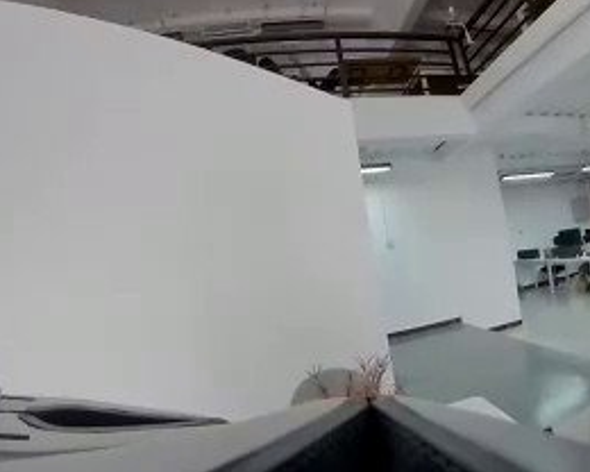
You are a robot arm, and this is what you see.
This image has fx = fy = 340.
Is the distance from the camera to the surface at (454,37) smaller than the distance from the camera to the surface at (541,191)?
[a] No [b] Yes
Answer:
b
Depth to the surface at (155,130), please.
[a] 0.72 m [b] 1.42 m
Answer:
b
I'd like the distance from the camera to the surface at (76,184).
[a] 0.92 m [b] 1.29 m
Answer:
b
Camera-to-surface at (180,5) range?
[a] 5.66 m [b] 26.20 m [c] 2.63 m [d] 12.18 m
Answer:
a
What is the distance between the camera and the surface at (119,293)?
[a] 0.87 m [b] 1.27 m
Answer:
b
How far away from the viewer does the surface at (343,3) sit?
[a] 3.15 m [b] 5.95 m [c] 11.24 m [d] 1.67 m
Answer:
b
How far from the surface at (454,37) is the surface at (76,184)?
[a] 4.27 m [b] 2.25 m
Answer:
a
